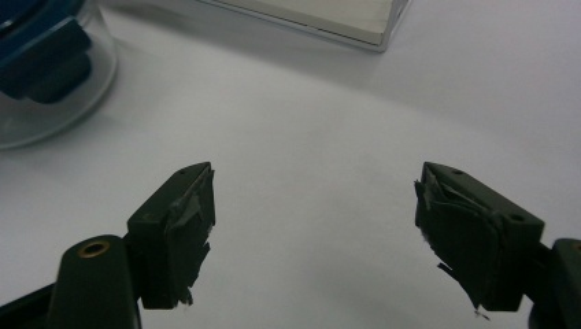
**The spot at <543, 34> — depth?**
About 229 mm from the camera.

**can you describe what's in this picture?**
two worn black gripper jaws are open over a plain whitish surface, with a clear rounded item with something dark blue in it at the top left and part of a pale, straight-edged object at the top.

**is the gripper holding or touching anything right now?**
no, its jaws are open with nothing between them.

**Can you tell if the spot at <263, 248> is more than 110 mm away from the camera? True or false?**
True

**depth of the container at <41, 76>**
Around 187 mm.

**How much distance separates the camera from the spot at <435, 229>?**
Looks like 87 mm.

